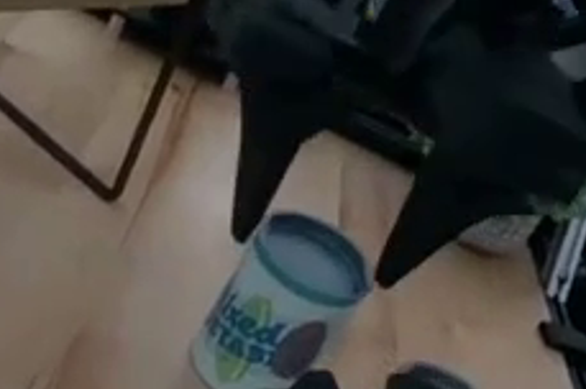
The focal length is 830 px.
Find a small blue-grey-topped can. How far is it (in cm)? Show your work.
Location: (295, 293)
Endpoints: (231, 281), (329, 346)
Span in pixels = sqrt((329 - 231)^2 + (346 - 281)^2) = 118 px
Real span: about 5.7 cm
Distance = focal length * real span / span in pixels = 830 * 5.7 / 118 = 40.1 cm
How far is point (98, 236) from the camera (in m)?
0.479
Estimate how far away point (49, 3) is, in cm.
34.9
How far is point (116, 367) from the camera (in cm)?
40.7
